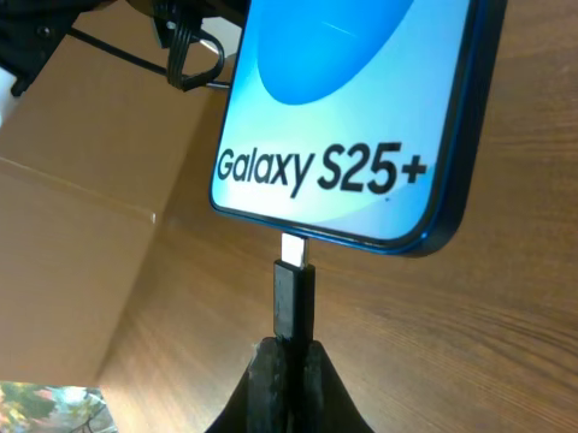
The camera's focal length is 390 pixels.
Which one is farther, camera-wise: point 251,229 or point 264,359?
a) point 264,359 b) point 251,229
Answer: b
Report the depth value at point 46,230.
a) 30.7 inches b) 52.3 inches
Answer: a
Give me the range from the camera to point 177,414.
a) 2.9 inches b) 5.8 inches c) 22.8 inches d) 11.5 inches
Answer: c
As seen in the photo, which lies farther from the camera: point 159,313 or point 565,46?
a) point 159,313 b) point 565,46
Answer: a
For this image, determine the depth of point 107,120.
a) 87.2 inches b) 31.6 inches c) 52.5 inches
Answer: b
